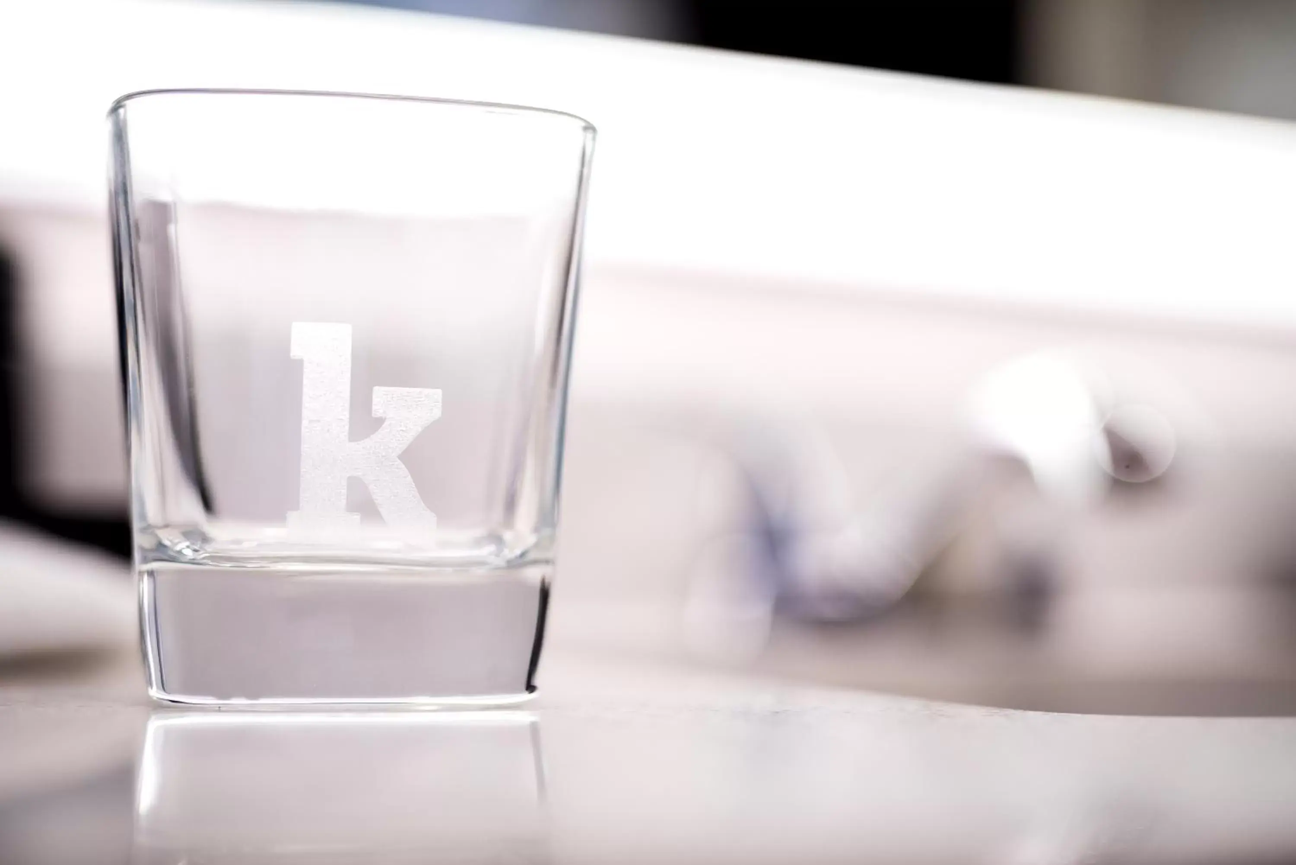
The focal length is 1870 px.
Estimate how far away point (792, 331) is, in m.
0.480
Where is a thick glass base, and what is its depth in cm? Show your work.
Pixel: (342, 633)
Endpoints: (144, 633), (541, 637)
Apparent span = sqrt((541 - 144)^2 + (637 - 633)^2) = 397 px
True span ≈ 6.4 cm
Distance = focal length * true span / apparent span = 1870 * 6.4 / 397 = 30.1 cm
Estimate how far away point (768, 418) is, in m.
0.470
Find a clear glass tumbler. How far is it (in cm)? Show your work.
Pixel: (342, 386)
Endpoints: (342, 96), (342, 698)
Apparent span = 698 - 96 = 602 px
True span ≈ 9.9 cm
Distance = focal length * true span / apparent span = 1870 * 9.9 / 602 = 30.8 cm
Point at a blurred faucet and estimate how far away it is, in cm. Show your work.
Pixel: (940, 501)
Endpoints: (703, 575), (1165, 423)
Apparent span = sqrt((1165 - 703)^2 + (575 - 423)^2) = 486 px
True span ≈ 12.2 cm
Distance = focal length * true span / apparent span = 1870 * 12.2 / 486 = 46.9 cm
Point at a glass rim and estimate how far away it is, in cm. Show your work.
Pixel: (332, 95)
Endpoints: (114, 99), (596, 130)
Apparent span = sqrt((596 - 114)^2 + (130 - 99)^2) = 483 px
True span ≈ 7.7 cm
Distance = focal length * true span / apparent span = 1870 * 7.7 / 483 = 29.8 cm
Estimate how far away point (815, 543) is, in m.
0.452
